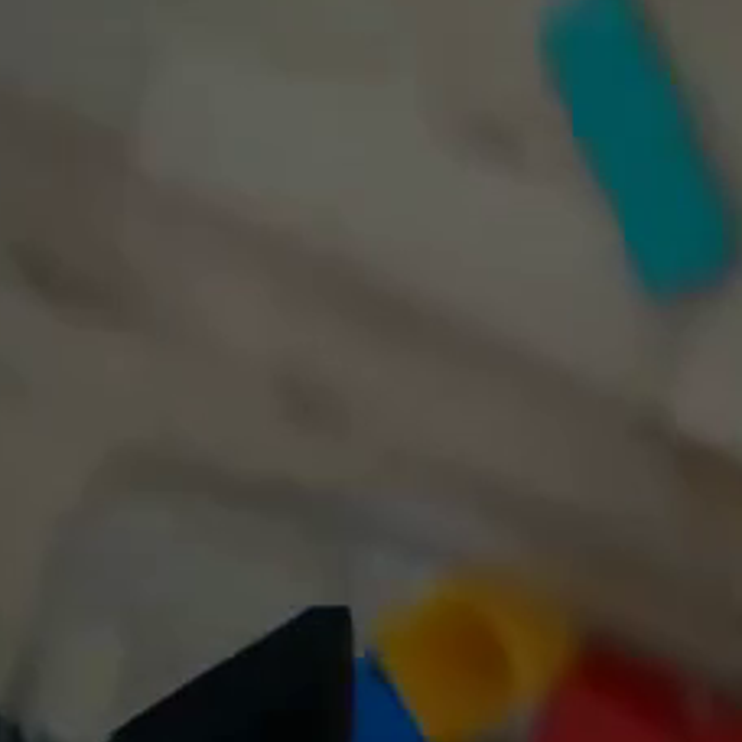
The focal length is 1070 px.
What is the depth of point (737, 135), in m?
0.265
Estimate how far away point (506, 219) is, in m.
0.291
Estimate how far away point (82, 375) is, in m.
0.355
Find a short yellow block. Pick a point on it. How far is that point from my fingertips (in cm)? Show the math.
Where the fingertips would meet: pixel (580, 647), depth ≈ 10.9 cm
Short yellow block: pixel (480, 645), depth ≈ 24.3 cm
Forward = object depth - fingertip depth = 24.3 - 10.9 = 13.4 cm
Right of the fingertips ≈ -1.0 cm
Down from the fingertips ≈ 2.3 cm
Straight-line distance = √(forward² + right² + down²) = √(13.4² + (-1.0)² + 2.3²) = 13.6 cm
